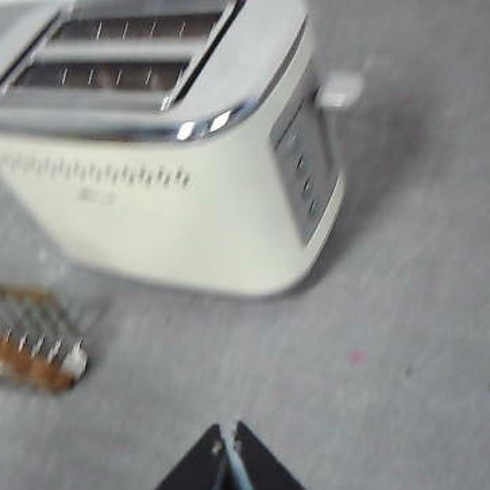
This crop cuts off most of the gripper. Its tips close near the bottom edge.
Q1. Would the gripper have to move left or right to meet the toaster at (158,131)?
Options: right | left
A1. left

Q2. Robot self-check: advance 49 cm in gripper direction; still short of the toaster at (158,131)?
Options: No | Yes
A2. No

